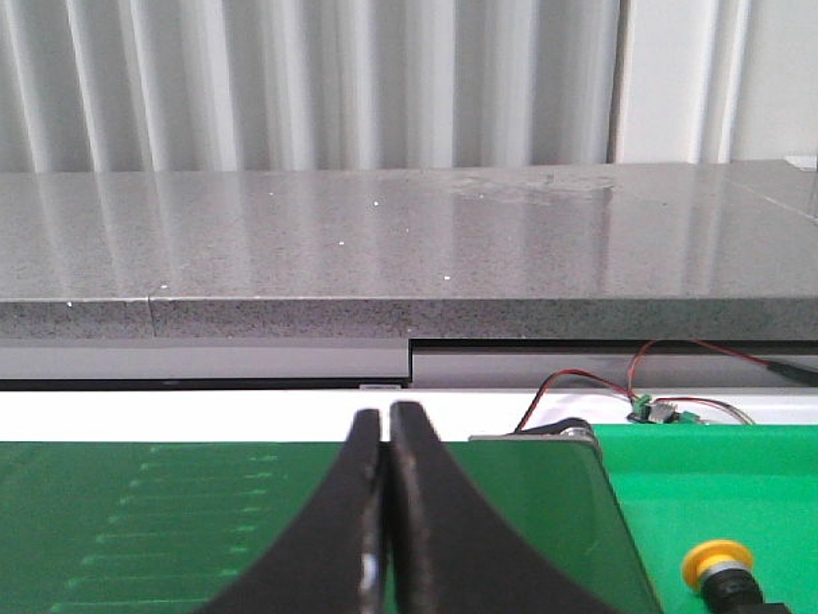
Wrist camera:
Robot: what's my move to the green conveyor belt @ (x=70, y=526) in my own frame, on all axes?
left 16.6 cm, down 17.4 cm, forward 18.1 cm
